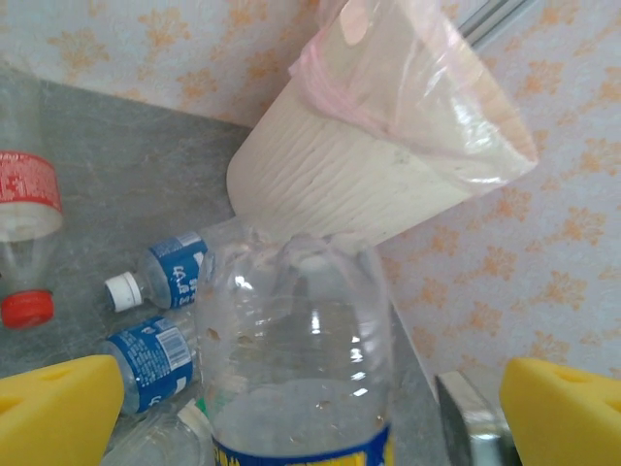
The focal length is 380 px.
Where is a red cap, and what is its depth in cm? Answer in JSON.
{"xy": [26, 310], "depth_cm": 26.0}
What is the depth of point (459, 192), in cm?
37.9
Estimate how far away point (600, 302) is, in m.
0.509
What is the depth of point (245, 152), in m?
0.487
